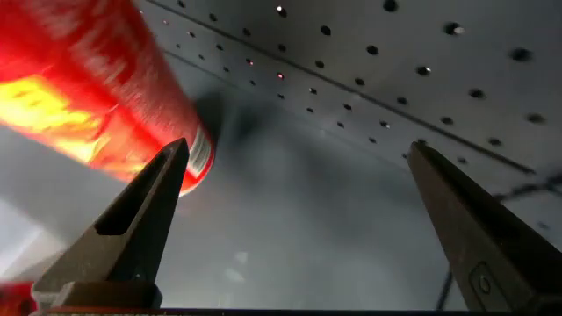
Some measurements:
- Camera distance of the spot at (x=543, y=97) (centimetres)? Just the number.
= 11.4
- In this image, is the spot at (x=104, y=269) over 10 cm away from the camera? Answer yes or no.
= no
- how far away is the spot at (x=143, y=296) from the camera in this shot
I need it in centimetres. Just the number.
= 6.1
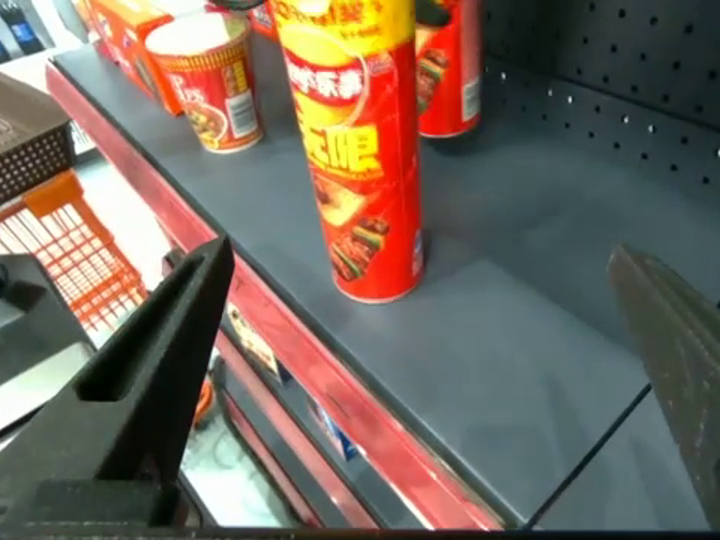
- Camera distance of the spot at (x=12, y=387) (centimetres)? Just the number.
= 46.5
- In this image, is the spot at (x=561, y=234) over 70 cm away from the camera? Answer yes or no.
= no
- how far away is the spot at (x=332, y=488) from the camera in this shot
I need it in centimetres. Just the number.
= 72.3
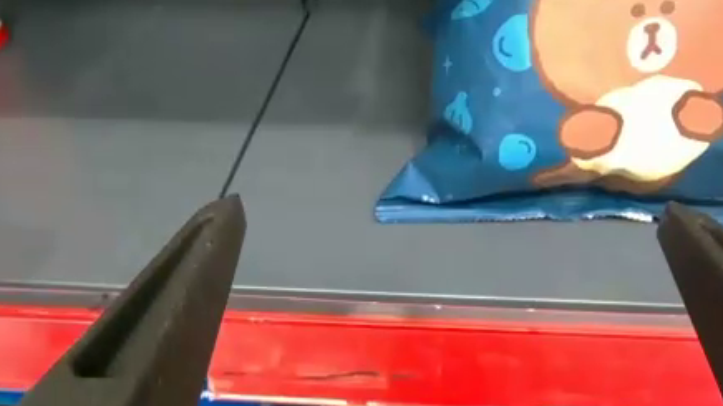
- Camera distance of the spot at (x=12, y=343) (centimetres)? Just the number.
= 23.8
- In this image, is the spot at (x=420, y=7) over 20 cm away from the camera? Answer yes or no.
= yes
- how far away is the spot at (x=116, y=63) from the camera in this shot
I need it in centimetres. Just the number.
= 36.3
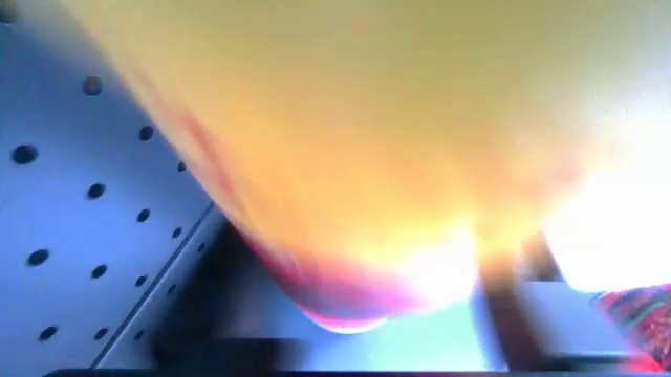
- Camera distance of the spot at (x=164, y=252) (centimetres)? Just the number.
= 15.7
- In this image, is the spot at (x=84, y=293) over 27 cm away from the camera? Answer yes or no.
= no
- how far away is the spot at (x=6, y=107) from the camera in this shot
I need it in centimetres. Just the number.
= 8.1
